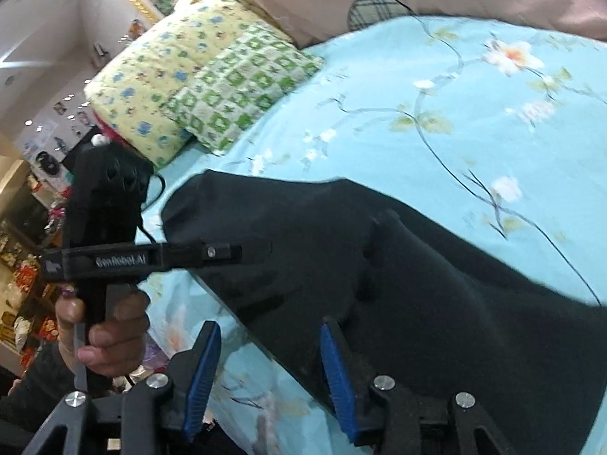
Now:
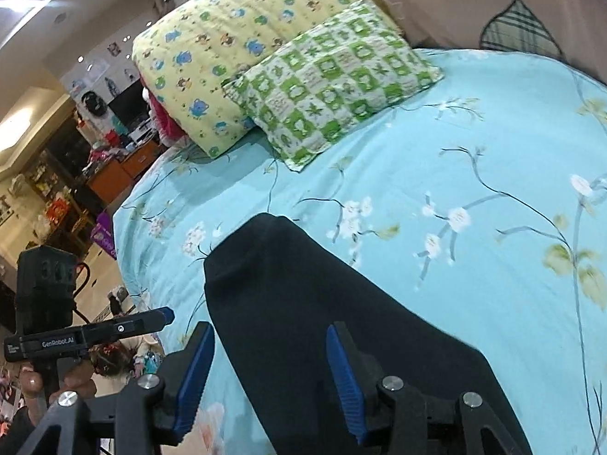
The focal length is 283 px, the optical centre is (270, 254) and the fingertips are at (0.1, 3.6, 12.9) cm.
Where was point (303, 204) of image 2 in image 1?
[226, 168]
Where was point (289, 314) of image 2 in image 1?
[221, 221]
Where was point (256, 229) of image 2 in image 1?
[192, 183]
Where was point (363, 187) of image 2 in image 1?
[265, 144]
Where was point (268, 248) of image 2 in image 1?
[201, 189]
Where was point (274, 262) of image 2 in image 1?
[207, 196]
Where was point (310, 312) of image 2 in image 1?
[235, 214]
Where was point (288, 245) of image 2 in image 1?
[214, 183]
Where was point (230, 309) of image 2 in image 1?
[182, 233]
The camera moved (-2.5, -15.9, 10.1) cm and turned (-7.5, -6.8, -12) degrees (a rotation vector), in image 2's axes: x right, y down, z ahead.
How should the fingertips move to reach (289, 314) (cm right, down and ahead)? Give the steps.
Same point in image 1: (221, 221)
Lens distortion: small
Without the rotation = (221, 221) rotated by (7.5, 6.8, 12) degrees = (266, 177)
Parallax in y = 177 - 314 = -137 px
Pixels from centre = 177 - 254 = -77 px
Depth = (focal length * move down - pixels from centre * move ahead) / parallax = (283 * (-15.9) - (-77) * 10.1) / (-137) = (-4499.7 - (-777.7)) / (-137) = -3722 / (-137) = 27.2 cm
Right of the camera ≈ 1.9 cm
Down from the camera ≈ 5.9 cm
From the fingertips = (right, down, depth) - fingertips = (1.9, 5.9, 27.2) - (0.1, 3.6, 12.9) = (1.8, 2.3, 14.3) cm
Is that point where the fingertips would close? no
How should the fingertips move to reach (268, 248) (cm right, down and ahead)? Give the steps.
Same point in image 1: (201, 189)
Lens distortion: small
Without the rotation = (201, 189) rotated by (7.5, 6.8, 12) degrees = (253, 140)
Parallax in y = 140 - 248 = -108 px
Pixels from centre = 140 - 254 = -114 px
Depth = (focal length * move down - pixels from centre * move ahead) / parallax = (283 * (-15.9) - (-114) * 10.1) / (-108) = (-4499.7 - (-1151.4)) / (-108) = -3348.3 / (-108) = 31.0 cm
Right of the camera = (x - centre x) * depth / focal length = (268 - 270) * 31.0 / 283 = -0.2 cm
Down from the camera = (y - centre y) * depth / focal length = (248 - 254) * 31.0 / 283 = -0.7 cm
From the fingertips = (right, down, depth) - fingertips = (-0.2, -0.7, 31.0) - (0.1, 3.6, 12.9) = (-0.3, -4.3, 18.1) cm
Is that point where the fingertips would close? no
